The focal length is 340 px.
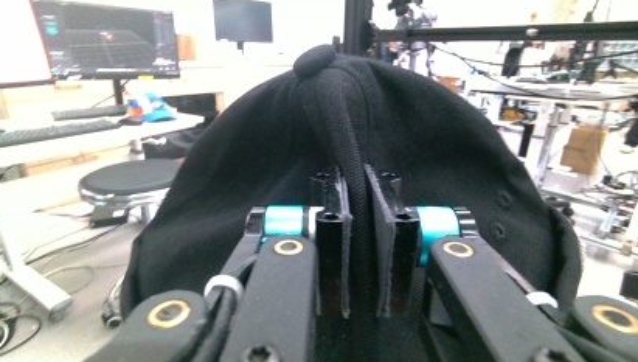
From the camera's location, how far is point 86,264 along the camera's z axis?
1.60 metres

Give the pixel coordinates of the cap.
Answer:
[443, 142]

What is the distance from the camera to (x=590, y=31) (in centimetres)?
79.4

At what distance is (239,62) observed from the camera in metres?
2.73

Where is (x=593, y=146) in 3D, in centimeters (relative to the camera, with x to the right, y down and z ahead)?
(229.2, -28.6, 278.1)

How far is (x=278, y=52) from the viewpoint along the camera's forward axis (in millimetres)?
3415

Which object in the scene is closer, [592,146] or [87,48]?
[87,48]

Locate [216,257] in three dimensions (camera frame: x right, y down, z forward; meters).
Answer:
(-0.037, 0.027, 0.122)

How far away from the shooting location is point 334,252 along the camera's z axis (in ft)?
0.28

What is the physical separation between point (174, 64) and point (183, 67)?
2.688 feet

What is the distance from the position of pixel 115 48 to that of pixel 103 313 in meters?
1.13

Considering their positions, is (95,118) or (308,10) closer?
(95,118)

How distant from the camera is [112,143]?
3.918ft

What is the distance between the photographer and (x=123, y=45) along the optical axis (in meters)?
1.52

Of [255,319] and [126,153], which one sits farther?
[126,153]

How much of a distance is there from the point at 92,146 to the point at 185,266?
124.2cm

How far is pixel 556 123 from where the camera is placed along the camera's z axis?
198.9 centimetres

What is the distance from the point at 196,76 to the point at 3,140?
1.58 m
